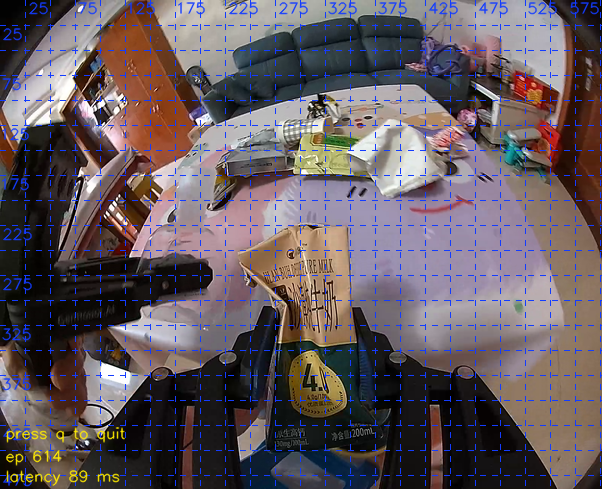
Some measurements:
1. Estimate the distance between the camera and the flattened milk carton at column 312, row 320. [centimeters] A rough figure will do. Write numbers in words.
ten centimetres
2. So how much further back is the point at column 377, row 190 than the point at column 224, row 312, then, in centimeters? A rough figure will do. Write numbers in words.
four centimetres
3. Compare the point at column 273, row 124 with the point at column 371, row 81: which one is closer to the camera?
the point at column 273, row 124
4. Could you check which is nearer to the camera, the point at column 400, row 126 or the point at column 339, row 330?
the point at column 339, row 330
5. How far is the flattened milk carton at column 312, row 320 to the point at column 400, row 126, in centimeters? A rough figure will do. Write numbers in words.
twenty-six centimetres
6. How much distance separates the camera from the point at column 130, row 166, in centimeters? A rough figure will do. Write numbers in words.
one hundred eight centimetres
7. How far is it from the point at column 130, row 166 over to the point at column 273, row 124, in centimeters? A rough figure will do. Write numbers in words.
one hundred twenty-three centimetres
